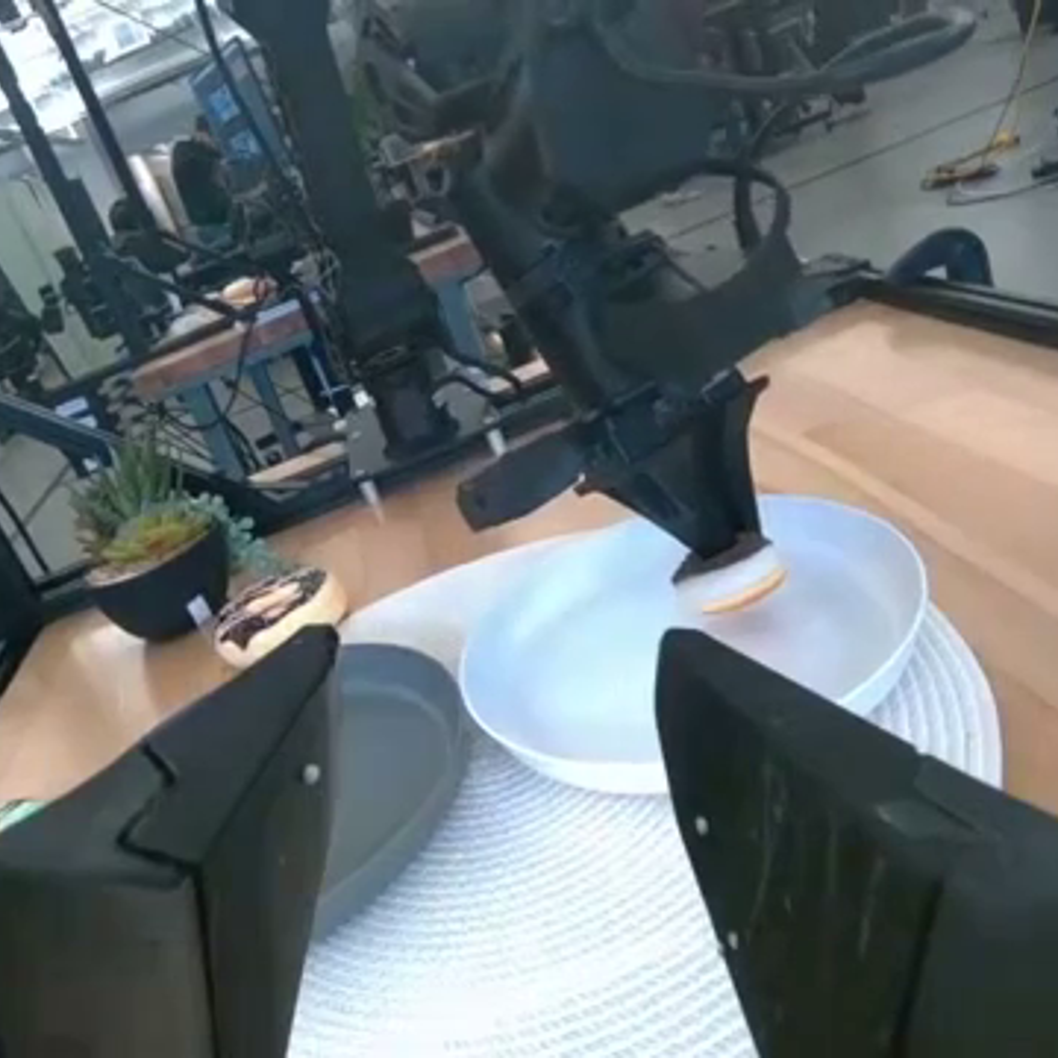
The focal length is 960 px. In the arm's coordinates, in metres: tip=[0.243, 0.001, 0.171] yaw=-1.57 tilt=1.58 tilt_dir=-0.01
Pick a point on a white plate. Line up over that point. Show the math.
White plate: pixel (568, 636)
Where the gripper would land: below the picture
Offset right in the picture ≈ 0.000 m
Offset up in the picture ≈ 0.315 m
Picture right, in the arm's axes = (cos(yaw), sin(yaw)) = (cos(-1.57), sin(-1.57)) = (0.001, -1.000)
Picture up, in the arm's axes = (-sin(yaw), cos(yaw)) = (1.000, 0.001)
Move = offset right · picture right + offset up · picture up = 0.000 · (0.001, -1.000) + 0.315 · (1.000, 0.001) = (0.315, 0.000) m
Target = tip + move = (0.243, 0.001) + (0.315, 0.000) = (0.558, 0.001) m
Length of the move = √(0.315² + 0.000²) = 0.315 m
Lined up to begin with (within 0.02 m)? 0.315 ≥ 0.02, so no
